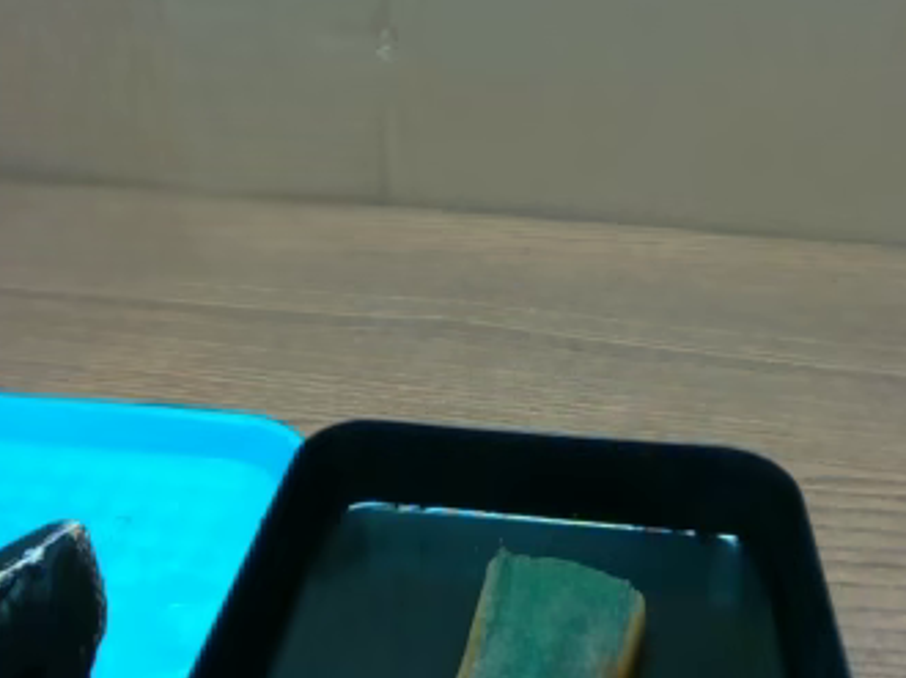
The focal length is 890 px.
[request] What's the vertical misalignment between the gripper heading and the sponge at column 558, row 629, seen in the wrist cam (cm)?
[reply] down: 15.4 cm
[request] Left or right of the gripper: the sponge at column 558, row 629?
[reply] right
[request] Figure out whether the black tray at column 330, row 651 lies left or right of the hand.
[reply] left
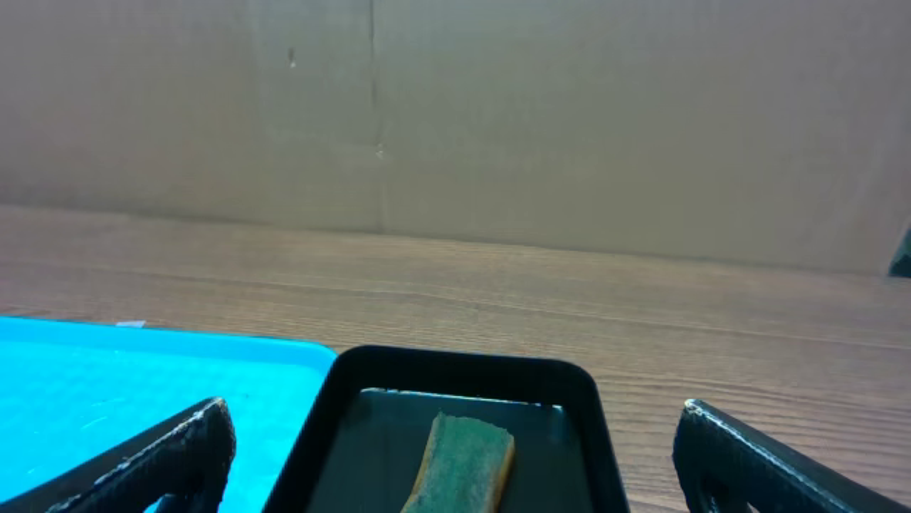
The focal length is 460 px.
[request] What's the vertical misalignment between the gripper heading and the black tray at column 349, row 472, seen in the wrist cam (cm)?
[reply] down: 17.7 cm
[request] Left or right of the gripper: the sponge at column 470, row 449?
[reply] right
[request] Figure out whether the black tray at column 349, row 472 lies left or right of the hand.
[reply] left
